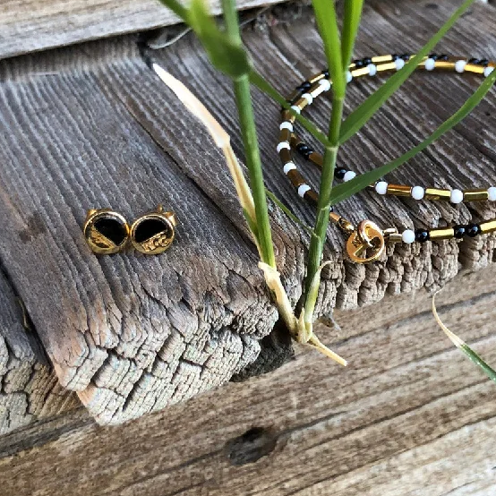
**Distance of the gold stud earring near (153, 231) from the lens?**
Looks like 0.237 meters.

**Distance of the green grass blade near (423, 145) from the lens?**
Looks like 0.206 meters.

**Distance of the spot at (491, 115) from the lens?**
Looks like 0.289 meters.

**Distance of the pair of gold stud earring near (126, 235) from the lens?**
Looks like 0.235 meters.

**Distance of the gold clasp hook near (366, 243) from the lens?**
Looks like 0.244 meters.

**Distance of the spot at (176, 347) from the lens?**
Looks like 0.225 meters.

